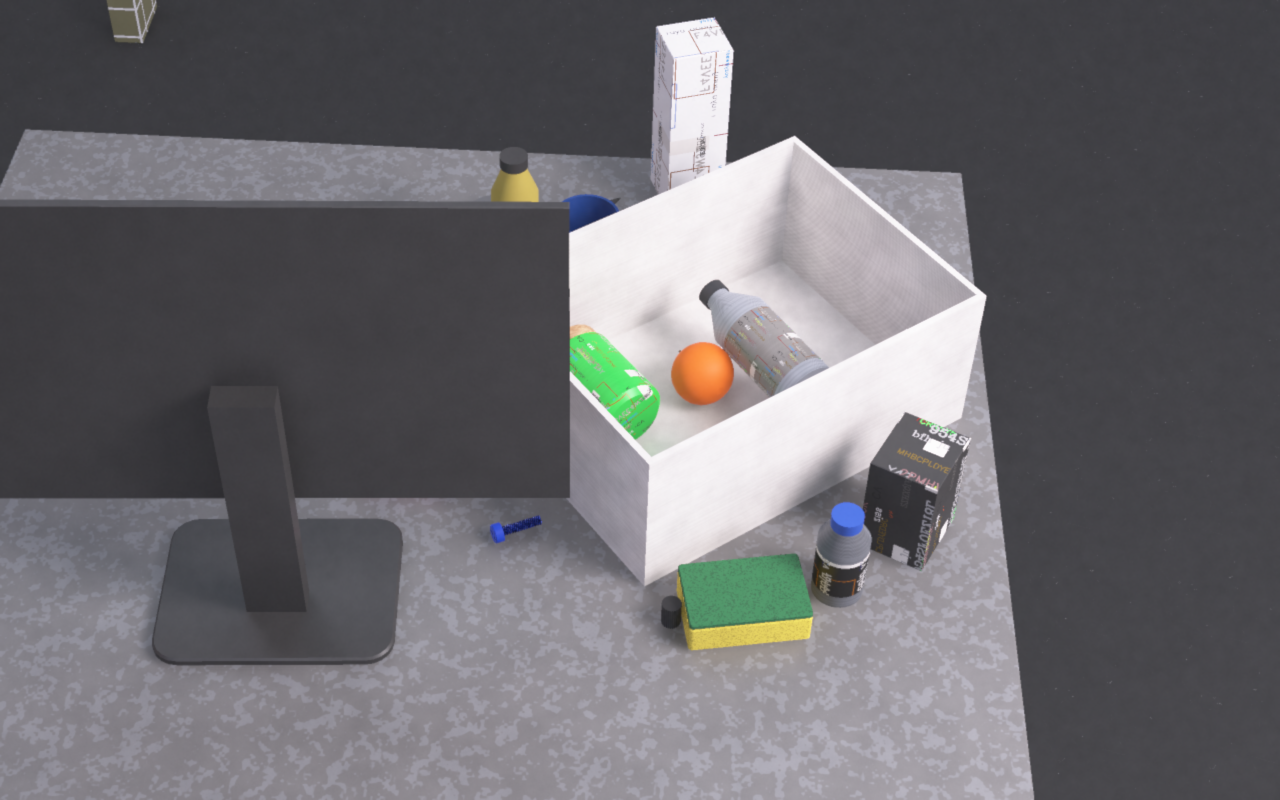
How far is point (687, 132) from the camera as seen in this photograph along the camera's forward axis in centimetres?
213.6

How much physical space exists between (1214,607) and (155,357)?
5.403ft

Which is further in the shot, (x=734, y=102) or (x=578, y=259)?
(x=734, y=102)

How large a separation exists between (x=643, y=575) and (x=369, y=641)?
0.860ft

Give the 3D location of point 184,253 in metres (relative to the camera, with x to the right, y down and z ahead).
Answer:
(-0.355, -0.114, 1.504)

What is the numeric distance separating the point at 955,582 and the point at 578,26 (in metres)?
2.018

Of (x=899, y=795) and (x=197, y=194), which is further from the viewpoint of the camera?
(x=197, y=194)

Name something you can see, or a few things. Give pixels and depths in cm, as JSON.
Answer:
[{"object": "box", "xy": [690, 102], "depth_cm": 210.7}, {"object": "sponge", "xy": [744, 601], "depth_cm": 176.9}]

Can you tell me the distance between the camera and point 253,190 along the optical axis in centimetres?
222.2

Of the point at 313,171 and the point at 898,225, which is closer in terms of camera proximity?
the point at 898,225

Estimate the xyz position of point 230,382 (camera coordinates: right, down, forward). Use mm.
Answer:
(-340, -15, 1605)

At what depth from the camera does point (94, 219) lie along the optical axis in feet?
4.847

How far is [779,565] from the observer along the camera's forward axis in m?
1.800

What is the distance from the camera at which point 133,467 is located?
167.7cm

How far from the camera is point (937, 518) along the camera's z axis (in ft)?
5.958

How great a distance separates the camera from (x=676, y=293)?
207.6 cm

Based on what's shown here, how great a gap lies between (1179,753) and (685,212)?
3.442 feet

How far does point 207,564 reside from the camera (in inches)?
71.62
